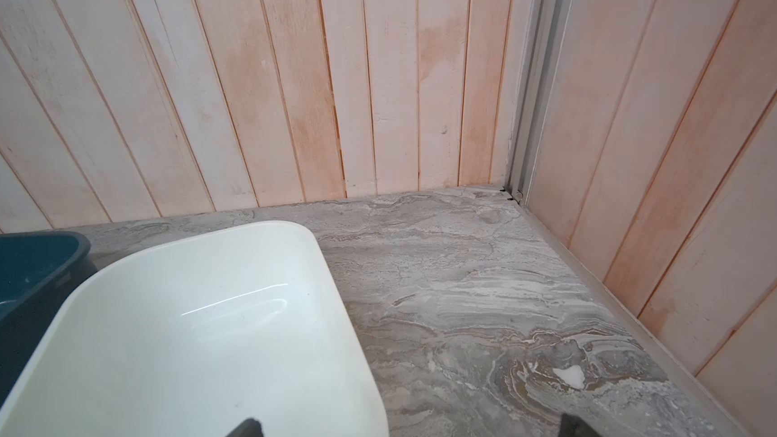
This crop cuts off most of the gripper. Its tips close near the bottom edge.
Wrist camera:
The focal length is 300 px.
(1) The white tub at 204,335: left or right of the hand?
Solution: Left
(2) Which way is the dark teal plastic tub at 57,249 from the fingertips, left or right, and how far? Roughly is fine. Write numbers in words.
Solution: Left three hundred seven millimetres
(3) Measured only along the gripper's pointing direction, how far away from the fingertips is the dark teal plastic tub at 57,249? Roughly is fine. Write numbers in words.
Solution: One hundred eighty-five millimetres
